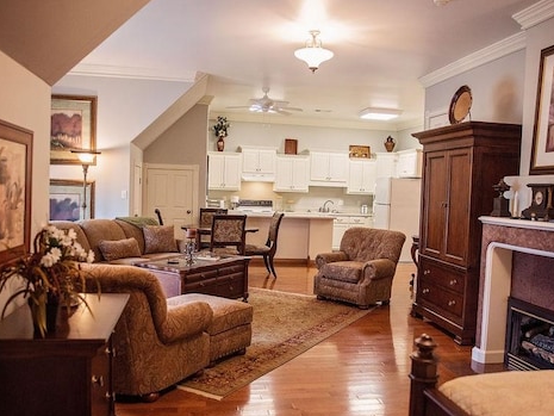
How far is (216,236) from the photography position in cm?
671

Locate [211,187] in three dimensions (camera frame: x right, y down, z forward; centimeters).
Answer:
(-134, -41, 1026)

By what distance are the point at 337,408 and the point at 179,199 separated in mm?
5566

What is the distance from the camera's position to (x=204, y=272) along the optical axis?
5.17m

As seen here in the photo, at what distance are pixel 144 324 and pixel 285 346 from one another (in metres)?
1.71

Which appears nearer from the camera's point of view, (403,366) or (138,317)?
(138,317)

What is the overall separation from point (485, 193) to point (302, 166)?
6.19 m

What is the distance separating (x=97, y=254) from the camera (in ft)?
18.6

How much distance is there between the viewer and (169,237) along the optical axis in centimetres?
667

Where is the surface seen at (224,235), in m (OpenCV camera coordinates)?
(-0.70, 0.37, 6.73)

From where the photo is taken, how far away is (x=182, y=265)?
5.11m

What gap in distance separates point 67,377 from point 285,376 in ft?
6.94

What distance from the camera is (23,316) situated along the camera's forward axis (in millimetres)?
2239

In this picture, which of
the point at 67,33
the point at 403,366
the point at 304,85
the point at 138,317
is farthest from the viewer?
the point at 304,85

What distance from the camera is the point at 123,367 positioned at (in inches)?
123

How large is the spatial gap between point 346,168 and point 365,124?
1.09 m

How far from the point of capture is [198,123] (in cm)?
828

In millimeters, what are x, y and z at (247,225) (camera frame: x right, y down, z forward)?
(-535, 323, 9026)

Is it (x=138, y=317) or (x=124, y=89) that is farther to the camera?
(x=124, y=89)

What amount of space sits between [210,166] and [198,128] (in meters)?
1.93

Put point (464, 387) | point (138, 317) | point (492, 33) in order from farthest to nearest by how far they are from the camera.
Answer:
point (492, 33) → point (138, 317) → point (464, 387)

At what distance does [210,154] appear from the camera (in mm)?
10175

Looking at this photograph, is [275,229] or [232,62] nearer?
[232,62]
